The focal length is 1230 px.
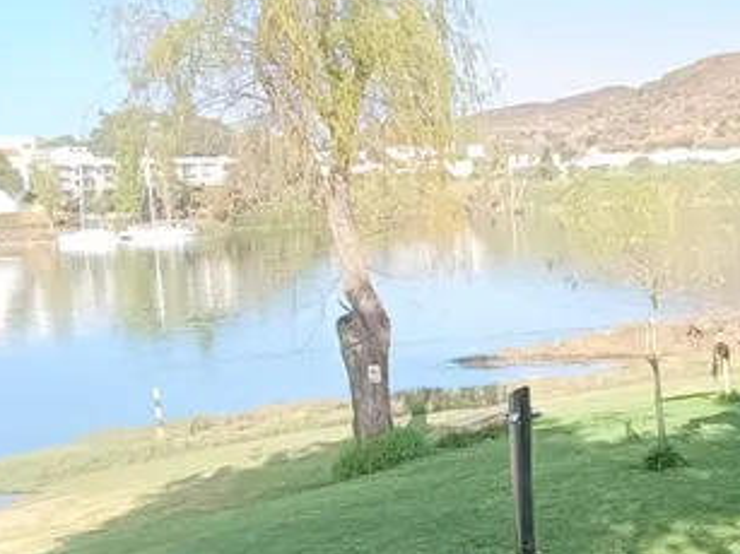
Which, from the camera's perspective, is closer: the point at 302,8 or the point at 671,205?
the point at 302,8

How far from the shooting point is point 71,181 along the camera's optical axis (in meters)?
65.2

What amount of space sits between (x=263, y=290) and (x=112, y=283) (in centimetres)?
3266

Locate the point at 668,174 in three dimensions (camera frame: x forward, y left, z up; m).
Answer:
(19.55, -4.86, 1.67)

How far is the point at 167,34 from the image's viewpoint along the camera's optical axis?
1258 centimetres

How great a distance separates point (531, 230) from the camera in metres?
20.3

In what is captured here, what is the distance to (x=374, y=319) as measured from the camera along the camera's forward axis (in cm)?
1306

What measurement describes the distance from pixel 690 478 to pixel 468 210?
5541 mm

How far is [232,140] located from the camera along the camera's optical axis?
42.4 feet

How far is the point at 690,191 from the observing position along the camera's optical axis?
21494 millimetres

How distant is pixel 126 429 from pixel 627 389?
409 inches

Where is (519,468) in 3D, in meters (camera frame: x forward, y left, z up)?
(5.09, -0.63, -0.80)

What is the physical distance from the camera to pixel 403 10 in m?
12.6

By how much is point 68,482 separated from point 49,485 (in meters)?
0.40

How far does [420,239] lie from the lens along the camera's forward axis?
13.6 m

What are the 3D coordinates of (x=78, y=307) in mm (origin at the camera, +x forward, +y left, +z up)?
(43487, 9390, -1095)

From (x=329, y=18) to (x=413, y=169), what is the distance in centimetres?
172

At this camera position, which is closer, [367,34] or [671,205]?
[367,34]

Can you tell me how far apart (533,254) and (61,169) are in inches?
1661

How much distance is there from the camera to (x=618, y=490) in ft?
28.1
